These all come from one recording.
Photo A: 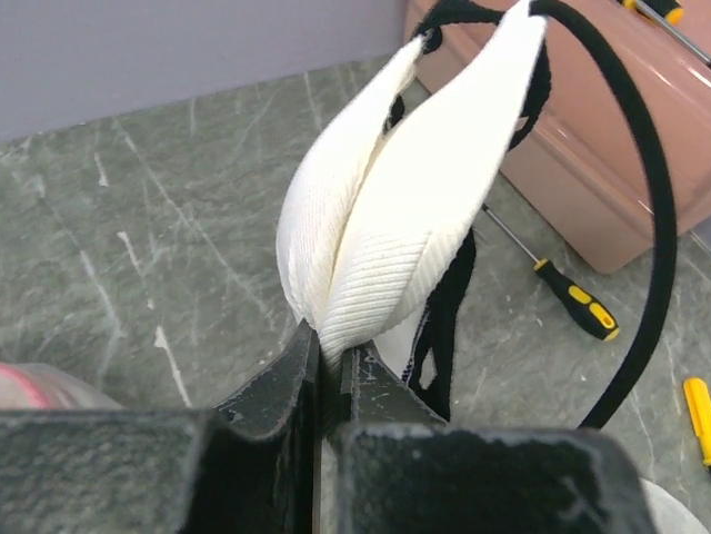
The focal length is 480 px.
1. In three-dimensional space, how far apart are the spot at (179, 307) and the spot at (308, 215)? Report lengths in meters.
0.361 meters
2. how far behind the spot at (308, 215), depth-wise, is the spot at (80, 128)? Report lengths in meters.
0.414 meters
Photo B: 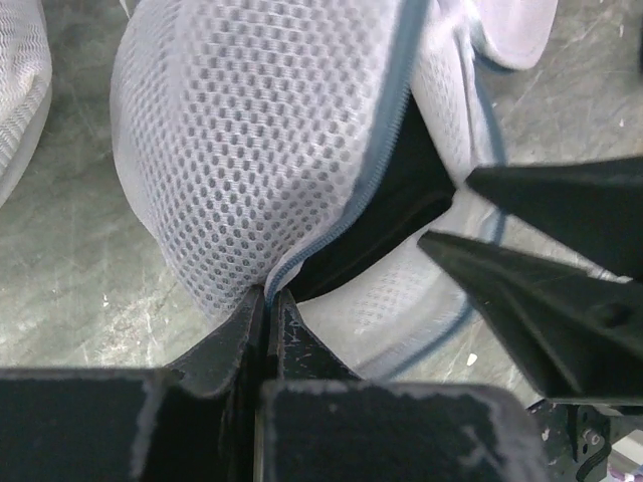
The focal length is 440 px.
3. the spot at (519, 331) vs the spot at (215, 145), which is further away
the spot at (519, 331)
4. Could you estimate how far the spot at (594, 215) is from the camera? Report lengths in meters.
0.170 meters
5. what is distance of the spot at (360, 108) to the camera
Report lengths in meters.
0.113 meters
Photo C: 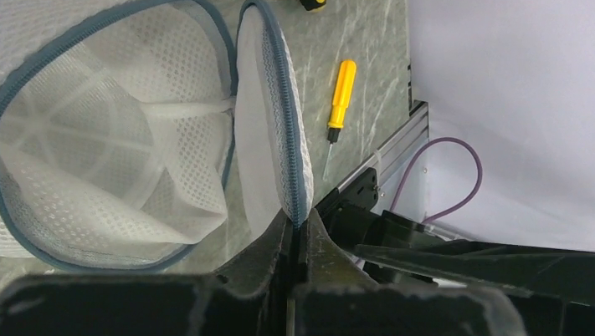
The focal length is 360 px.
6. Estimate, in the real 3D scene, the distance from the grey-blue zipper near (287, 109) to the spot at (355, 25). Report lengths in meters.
0.351 meters
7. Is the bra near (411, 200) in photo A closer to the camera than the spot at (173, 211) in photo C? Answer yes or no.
yes
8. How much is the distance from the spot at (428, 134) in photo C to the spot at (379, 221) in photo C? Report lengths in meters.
0.303 meters
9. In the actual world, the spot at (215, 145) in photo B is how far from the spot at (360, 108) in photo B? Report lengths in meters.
0.042 meters
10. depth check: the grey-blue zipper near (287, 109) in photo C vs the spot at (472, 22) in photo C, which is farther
the spot at (472, 22) in photo C
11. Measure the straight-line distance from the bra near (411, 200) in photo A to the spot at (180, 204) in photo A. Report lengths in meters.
0.441 meters
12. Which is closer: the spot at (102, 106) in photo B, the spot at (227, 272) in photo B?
the spot at (227, 272) in photo B
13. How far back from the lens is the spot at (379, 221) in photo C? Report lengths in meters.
0.445 meters
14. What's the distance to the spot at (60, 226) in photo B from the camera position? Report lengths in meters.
0.191 meters
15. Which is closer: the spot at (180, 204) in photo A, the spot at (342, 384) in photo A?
the spot at (342, 384) in photo A
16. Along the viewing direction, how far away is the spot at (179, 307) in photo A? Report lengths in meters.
0.443 meters
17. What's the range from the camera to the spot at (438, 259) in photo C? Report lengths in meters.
0.148 meters
